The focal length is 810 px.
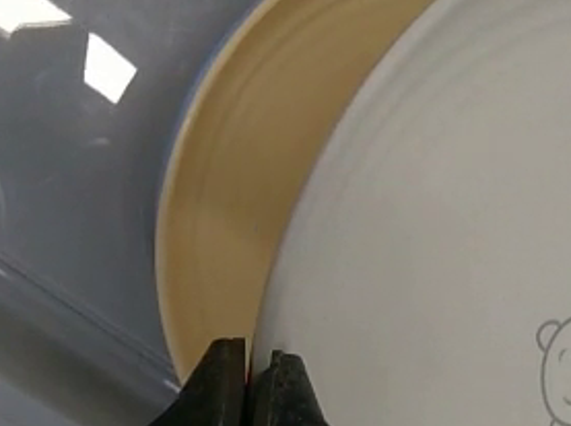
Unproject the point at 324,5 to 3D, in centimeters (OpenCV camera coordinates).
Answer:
(1.2, -6.1, 24.4)

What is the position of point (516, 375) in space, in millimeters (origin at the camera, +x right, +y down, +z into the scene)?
(51, 36, 177)

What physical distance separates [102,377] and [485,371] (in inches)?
6.66

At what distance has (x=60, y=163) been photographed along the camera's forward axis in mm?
281

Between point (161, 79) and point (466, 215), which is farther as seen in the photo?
point (161, 79)

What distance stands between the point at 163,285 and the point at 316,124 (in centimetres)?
7.2

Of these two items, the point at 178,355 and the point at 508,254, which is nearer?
the point at 508,254

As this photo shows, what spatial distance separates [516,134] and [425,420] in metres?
0.063

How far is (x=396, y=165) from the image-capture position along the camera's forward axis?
0.523 ft

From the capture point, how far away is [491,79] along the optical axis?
0.165m

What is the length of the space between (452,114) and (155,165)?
0.494ft

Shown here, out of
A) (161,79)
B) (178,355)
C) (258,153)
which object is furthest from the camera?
(161,79)

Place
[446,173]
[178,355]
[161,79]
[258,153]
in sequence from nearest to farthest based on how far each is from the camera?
[446,173] < [178,355] < [258,153] < [161,79]

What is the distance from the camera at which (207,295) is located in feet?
0.796

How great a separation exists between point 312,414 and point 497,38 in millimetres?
92

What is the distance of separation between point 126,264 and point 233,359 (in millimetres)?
170

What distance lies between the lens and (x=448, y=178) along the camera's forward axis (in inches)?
6.52

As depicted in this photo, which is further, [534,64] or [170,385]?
[170,385]

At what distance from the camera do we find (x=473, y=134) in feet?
0.545

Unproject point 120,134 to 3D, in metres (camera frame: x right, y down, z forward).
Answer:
(-0.057, -0.027, 0.285)

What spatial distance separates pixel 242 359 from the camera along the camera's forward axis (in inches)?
5.17

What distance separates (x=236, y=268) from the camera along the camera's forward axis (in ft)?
0.825

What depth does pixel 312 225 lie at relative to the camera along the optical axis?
15.1 cm
